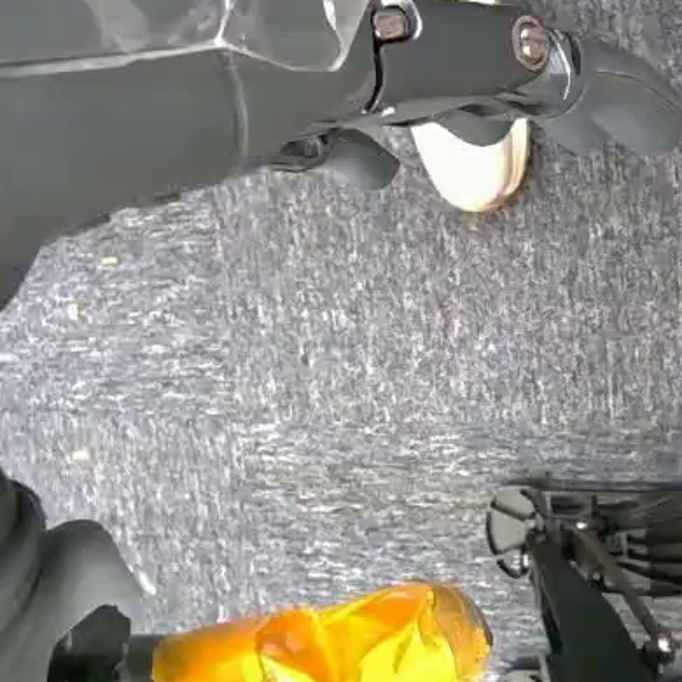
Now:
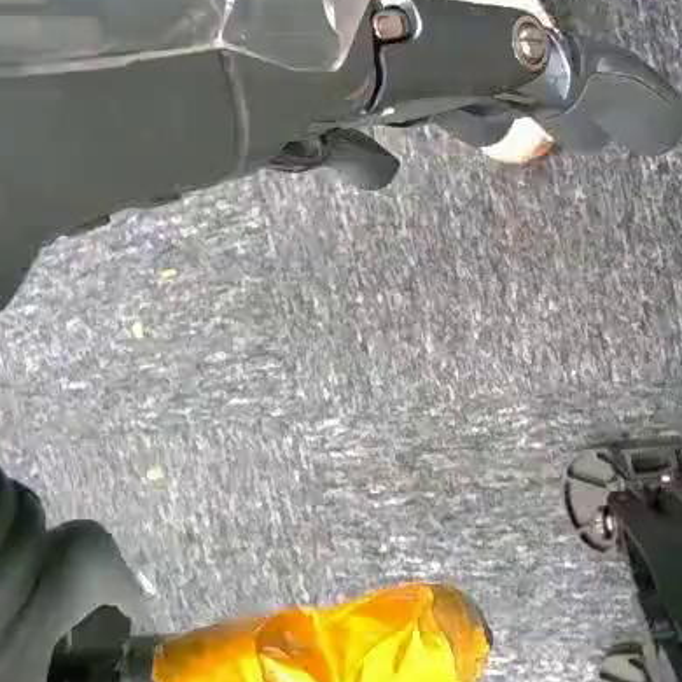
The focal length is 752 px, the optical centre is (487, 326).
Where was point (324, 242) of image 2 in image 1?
[273, 253]
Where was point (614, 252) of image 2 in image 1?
[555, 306]
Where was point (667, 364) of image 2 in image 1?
[592, 415]
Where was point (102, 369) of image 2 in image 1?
[31, 345]
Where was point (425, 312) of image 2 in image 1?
[369, 335]
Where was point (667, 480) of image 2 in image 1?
[581, 526]
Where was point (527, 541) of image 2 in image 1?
[446, 558]
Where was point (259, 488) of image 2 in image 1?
[188, 481]
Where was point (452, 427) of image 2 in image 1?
[384, 447]
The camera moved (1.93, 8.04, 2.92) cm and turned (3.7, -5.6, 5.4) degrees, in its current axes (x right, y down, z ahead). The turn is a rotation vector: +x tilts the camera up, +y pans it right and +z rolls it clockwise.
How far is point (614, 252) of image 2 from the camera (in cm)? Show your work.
Same point in image 1: (555, 306)
Lens distortion: small
Corrected for the turn = (555, 306) rotated by (-3.7, 5.6, -5.4) degrees = (630, 345)
Disparity in y = 345 - 252 = 93 px
Pixels from centre = 345 - 326 = 19 px
Depth = (focal length × move down - pixels from centre × move ahead) / disparity = (752 × 8.04 - 19 × 2.92) / 93 = (6046.08 - 55.48) / 93 = 5990.6 / 93 = 64.4 cm
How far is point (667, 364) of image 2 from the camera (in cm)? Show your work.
Same point in image 1: (592, 415)
Lens distortion: small
Corrected for the turn = (592, 415) rotated by (-3.7, 5.6, -5.4) degrees = (680, 453)
Disparity in y = 453 - 364 = 89 px
Pixels from centre = 453 - 326 = 127 px
Depth = (focal length × move down - pixels from centre × move ahead) / disparity = (752 × 8.04 - 127 × 2.92) / 89 = (6046.08 - 370.84) / 89 = 5675.24 / 89 = 63.8 cm
